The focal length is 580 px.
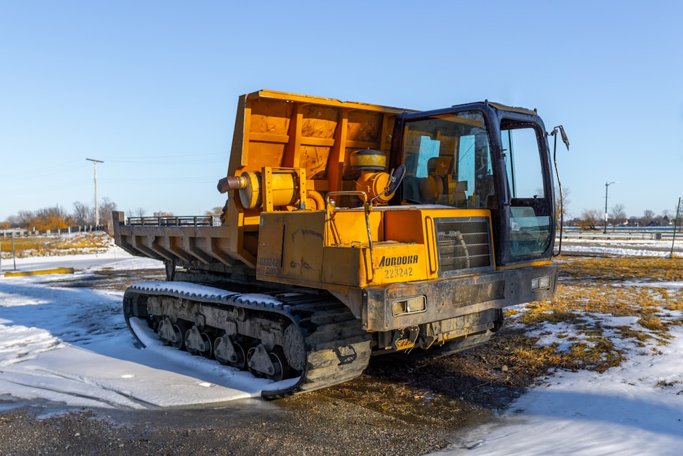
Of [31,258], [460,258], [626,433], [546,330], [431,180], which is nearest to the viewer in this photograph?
[626,433]

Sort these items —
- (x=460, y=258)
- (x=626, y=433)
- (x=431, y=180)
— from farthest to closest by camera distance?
(x=431, y=180) > (x=460, y=258) > (x=626, y=433)

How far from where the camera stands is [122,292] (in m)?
13.6

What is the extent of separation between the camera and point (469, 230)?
555cm

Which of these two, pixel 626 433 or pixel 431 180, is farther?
pixel 431 180

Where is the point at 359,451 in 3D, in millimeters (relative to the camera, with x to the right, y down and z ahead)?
(130, 1605, 4172)

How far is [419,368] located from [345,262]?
7.70 ft

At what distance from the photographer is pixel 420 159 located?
669cm

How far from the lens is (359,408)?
5223 mm

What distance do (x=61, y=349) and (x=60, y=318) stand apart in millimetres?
2734

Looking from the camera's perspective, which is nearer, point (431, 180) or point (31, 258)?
point (431, 180)

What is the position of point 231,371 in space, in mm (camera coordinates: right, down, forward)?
(-1206, 1568, 6348)

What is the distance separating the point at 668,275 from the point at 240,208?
11269mm

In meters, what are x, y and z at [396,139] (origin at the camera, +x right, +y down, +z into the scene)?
(0.66, -1.05, 6.94)

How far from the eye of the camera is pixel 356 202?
22.0ft

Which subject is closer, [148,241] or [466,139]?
[466,139]

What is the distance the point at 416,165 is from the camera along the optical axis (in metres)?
6.71

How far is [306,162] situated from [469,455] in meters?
3.86

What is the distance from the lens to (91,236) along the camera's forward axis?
37.6 m

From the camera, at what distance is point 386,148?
279 inches

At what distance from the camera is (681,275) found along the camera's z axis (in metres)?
13.2

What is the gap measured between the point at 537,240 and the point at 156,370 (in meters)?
4.48

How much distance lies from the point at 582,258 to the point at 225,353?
1628 cm
